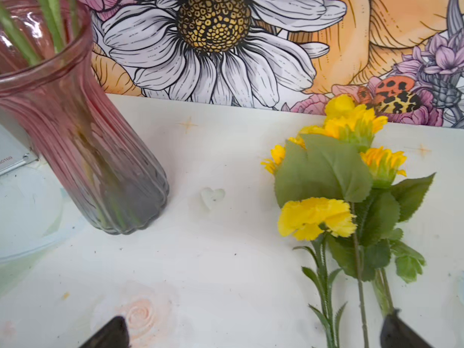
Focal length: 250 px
left or right from the fingertips to the ruffled bloom near <311, 215>: right
left or right from the fingertips to the pink ribbed vase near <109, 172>: left
end effector approach offset of the pink ribbed vase: 6.1in
TCP to the ruffled bloom near <311, 215> along tool axis: 5.5in
